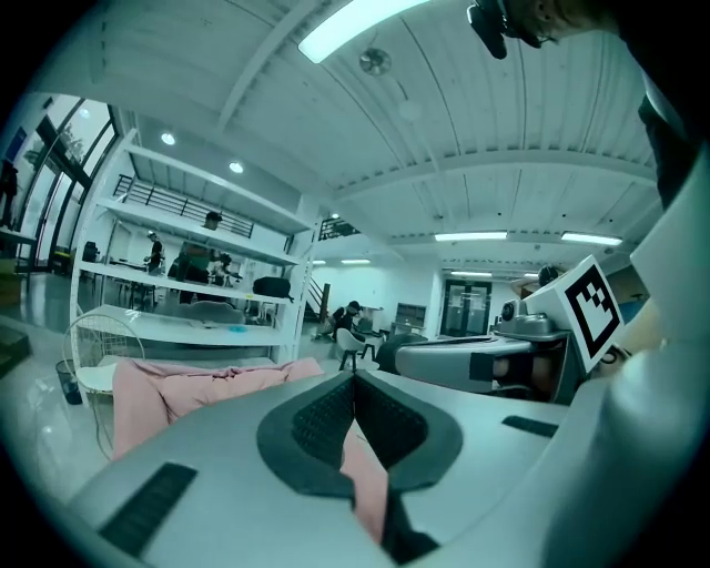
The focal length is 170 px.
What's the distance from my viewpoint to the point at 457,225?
It's about 2997mm away.
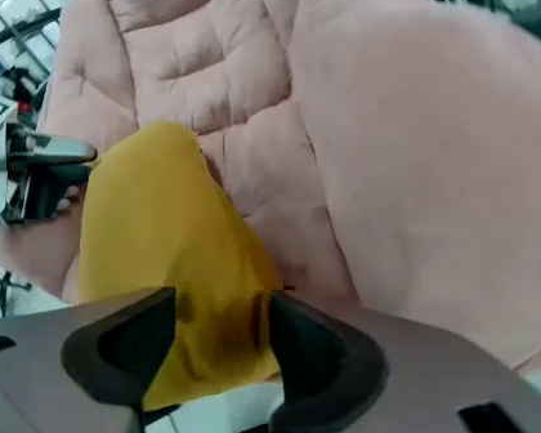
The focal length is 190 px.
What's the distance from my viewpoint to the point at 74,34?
It's about 177mm away.
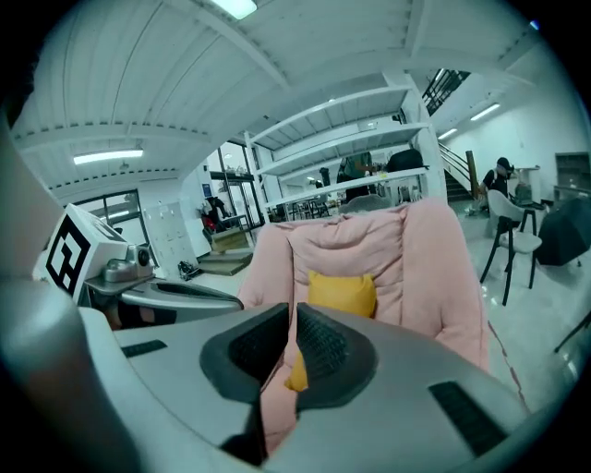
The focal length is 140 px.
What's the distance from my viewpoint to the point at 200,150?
It's about 2650mm away.
